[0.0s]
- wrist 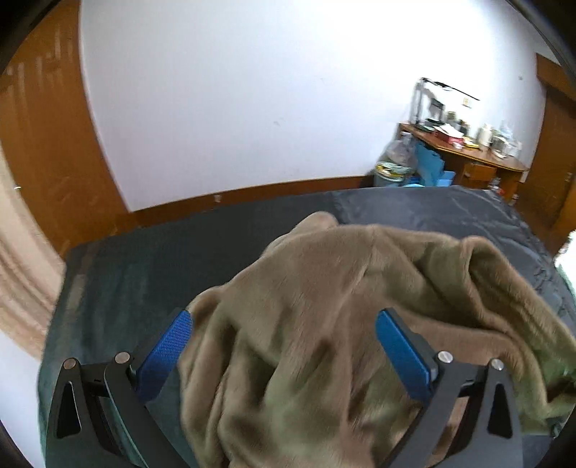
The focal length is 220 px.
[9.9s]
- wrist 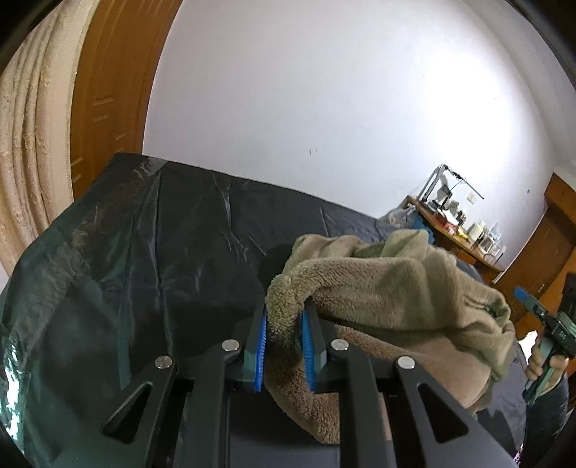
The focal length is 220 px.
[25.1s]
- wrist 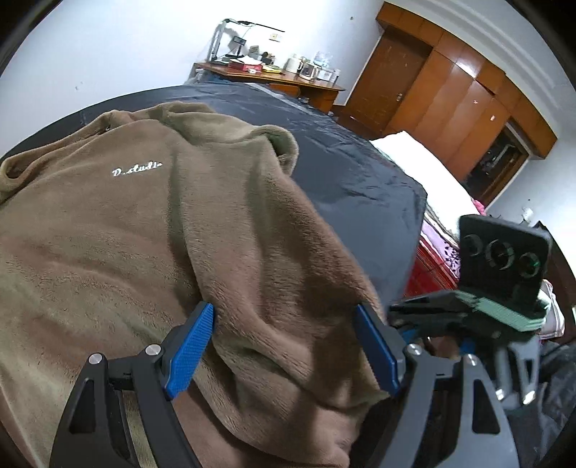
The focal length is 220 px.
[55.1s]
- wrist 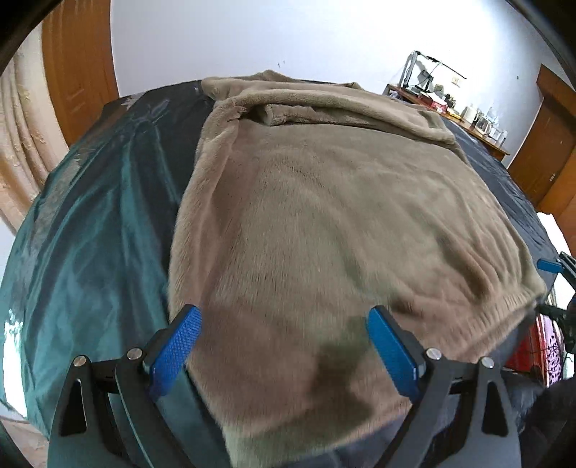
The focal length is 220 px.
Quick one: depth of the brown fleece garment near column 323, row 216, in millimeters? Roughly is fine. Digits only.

140

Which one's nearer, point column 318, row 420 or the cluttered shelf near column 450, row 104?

point column 318, row 420

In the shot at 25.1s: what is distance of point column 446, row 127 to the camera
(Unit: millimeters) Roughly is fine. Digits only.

2011

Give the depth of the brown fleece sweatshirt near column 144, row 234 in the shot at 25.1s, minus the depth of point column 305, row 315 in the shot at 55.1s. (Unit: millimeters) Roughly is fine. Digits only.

54

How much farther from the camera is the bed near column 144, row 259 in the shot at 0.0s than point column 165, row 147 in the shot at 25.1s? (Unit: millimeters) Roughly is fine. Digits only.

66

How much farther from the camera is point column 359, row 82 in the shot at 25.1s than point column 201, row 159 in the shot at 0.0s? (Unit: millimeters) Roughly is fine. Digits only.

1442

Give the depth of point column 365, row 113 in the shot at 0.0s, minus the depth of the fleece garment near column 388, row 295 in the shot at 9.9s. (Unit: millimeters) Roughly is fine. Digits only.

1118

